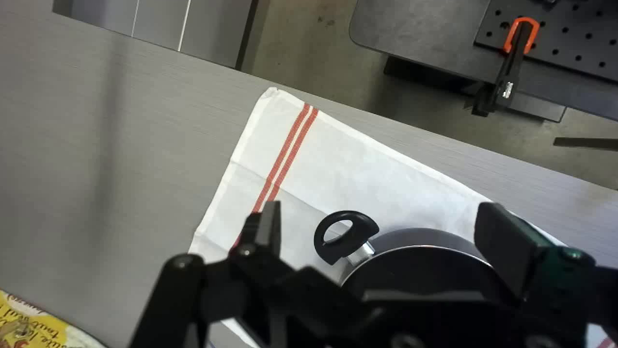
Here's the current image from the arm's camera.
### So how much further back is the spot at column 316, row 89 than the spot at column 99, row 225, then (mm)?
821 millimetres

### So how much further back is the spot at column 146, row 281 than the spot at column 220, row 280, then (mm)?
561 millimetres

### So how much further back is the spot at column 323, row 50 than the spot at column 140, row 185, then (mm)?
832 millimetres

